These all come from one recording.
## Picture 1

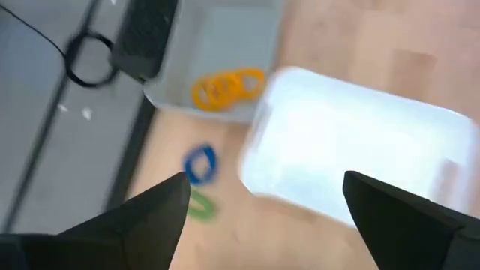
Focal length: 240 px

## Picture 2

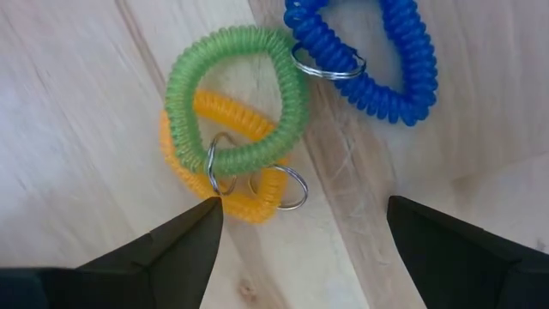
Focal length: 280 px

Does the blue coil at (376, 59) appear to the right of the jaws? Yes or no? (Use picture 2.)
Yes
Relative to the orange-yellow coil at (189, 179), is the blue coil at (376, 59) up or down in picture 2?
Up
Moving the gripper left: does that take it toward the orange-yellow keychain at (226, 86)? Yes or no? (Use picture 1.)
Yes
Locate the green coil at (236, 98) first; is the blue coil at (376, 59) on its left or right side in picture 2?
Right
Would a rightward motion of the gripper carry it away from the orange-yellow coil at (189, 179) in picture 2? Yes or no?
Yes
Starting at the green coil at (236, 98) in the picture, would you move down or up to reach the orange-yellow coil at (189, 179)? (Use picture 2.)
Down
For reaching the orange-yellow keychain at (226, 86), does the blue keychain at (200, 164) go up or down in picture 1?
Up
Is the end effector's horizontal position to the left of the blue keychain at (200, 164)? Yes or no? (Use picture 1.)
No
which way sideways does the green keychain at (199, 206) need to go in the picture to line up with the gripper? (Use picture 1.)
Right
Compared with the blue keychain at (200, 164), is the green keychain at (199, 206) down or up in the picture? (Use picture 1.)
Down
